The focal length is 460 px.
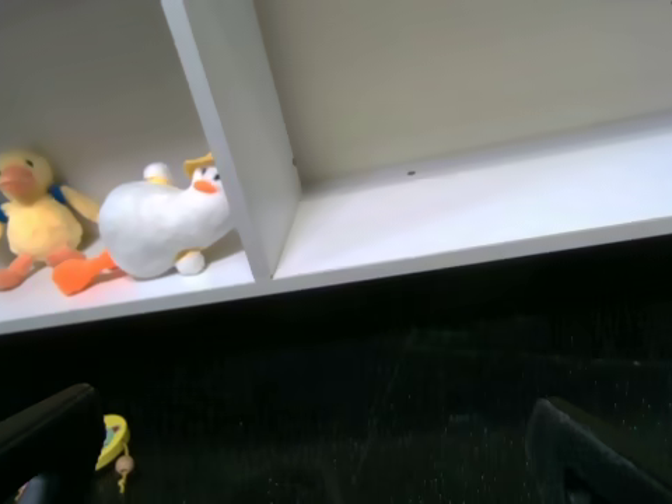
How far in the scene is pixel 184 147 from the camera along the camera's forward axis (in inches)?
17.39

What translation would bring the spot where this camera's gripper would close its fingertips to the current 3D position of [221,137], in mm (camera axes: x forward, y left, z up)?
(177, 66, 101)

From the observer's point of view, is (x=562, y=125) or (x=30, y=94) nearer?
(x=30, y=94)

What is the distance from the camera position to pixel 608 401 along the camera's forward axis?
0.280 metres

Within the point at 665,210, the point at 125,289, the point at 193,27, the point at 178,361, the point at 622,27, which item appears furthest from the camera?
the point at 622,27

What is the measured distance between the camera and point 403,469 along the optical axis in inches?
10.59

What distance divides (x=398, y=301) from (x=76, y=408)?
1.125 feet

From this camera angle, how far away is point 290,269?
326 millimetres

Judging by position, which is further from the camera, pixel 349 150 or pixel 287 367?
pixel 349 150

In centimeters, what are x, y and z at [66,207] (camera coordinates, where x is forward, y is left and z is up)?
(44.5, 26.8, 4.4)

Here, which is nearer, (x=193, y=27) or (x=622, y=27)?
(x=193, y=27)

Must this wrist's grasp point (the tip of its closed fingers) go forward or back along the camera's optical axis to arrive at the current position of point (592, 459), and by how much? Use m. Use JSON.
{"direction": "back", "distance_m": 0.020}

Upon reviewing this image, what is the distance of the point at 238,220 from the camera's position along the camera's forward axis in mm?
305

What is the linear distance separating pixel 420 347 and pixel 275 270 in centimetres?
12.7

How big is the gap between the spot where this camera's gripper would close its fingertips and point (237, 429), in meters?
0.251

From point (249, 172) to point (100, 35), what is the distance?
8.53 inches

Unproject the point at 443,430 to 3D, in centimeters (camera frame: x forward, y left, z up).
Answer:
(28.6, -6.6, -11.1)

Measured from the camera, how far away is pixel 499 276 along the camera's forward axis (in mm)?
406

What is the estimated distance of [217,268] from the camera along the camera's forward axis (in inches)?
13.85

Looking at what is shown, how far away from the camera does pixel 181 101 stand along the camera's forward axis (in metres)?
0.422

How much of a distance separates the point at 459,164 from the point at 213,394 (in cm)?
30.8

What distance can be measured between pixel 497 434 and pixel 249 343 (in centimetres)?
21.8

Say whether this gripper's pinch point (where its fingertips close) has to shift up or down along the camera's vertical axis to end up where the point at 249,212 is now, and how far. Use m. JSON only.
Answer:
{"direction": "up", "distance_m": 0.058}

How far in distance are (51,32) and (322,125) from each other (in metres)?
0.257

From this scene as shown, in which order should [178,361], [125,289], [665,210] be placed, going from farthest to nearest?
1. [178,361]
2. [125,289]
3. [665,210]

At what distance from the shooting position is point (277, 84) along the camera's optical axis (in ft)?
1.474

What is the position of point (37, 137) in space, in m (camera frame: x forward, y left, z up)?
(0.435, 0.291, 0.111)
